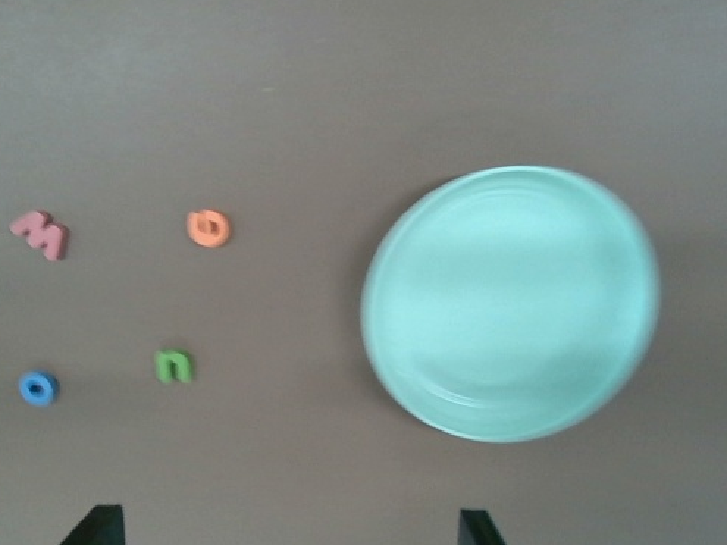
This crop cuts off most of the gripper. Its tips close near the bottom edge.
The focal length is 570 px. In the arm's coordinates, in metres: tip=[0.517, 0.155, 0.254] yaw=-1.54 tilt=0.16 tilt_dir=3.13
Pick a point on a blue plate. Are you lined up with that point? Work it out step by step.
Blue plate: pixel (511, 291)
Where the gripper would land: (318, 302)
Error right in the image ~ 0.138 m
Error up in the image ~ 0.009 m
Image right, in the arm's axes = (cos(yaw), sin(yaw)) = (cos(-1.54), sin(-1.54)) = (0.031, -1.000)
Image up, in the arm's axes = (-sin(yaw), cos(yaw)) = (1.000, 0.031)
Move = error right * image right + error up * image up = 0.138 * (0.031, -1.000) + 0.009 * (1.000, 0.031) = (0.013, -0.138) m
Target = tip + move = (0.517, 0.155) + (0.013, -0.138) = (0.530, 0.017) m
Length of the move = sqrt(0.013**2 + (-0.138)**2) = 0.139 m
Lined up (within 0.02 m)? 0.139 >= 0.02, so no
